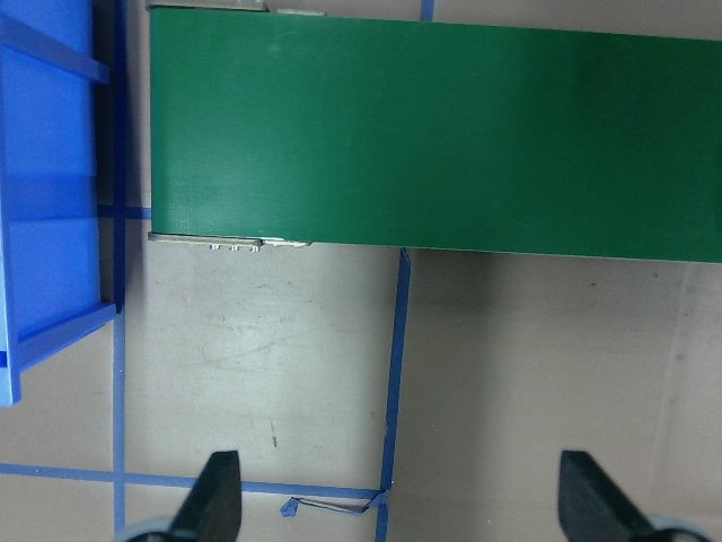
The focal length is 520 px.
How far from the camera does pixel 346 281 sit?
0.443 meters

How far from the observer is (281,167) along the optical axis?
14.22 inches

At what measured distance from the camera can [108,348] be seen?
451 millimetres

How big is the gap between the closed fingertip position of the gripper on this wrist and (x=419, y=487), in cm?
34.2

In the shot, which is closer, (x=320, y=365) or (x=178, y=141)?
(x=178, y=141)

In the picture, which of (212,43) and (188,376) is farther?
(188,376)

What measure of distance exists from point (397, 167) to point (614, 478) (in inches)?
13.62

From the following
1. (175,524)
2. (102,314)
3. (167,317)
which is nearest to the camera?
(175,524)

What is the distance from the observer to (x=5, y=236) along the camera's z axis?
302mm

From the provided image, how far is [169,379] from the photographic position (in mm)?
456

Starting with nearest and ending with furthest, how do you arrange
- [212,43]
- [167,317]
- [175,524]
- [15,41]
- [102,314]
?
1. [175,524]
2. [15,41]
3. [212,43]
4. [102,314]
5. [167,317]

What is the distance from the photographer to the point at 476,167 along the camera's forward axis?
36.2 centimetres

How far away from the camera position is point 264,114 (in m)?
0.356

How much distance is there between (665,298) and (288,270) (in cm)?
32.2

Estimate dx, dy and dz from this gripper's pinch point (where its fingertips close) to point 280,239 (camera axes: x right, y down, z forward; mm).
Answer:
(-71, -81, 206)

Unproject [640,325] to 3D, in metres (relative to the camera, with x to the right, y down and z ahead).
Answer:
(0.238, 0.045, 0.450)

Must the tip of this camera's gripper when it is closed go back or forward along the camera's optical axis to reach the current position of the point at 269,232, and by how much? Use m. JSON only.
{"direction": "forward", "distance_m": 0.206}

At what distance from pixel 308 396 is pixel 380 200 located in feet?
0.637

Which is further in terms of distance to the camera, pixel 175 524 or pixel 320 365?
pixel 320 365

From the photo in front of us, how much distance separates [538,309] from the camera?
0.447 meters

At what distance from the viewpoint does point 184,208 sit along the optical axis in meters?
0.364

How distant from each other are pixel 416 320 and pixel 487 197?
132 millimetres

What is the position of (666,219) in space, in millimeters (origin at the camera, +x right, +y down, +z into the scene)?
(212, -38, 367)

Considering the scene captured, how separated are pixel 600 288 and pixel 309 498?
315 mm

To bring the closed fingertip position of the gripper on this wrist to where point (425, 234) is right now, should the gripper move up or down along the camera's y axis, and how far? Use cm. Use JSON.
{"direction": "up", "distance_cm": 8.5}

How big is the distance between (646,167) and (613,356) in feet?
0.566

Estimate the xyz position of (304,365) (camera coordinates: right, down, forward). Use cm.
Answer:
(-5.2, 8.0, 45.4)
